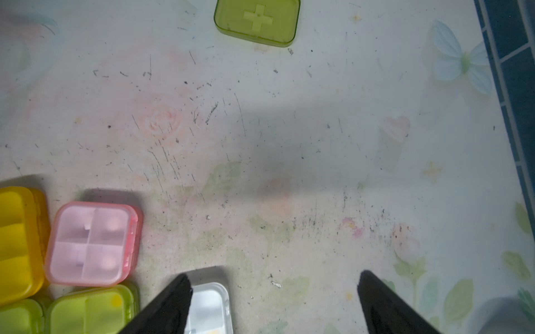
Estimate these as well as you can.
If the photo were rotated 90 degrees clockwise, would the green lid at column 257, row 21 appear above or below the pink pillbox at column 91, row 242?
below
From the camera's viewpoint, would 'go left of the pink pillbox at column 91, row 242' be a good hint for finding the green lid at column 257, row 21?
no
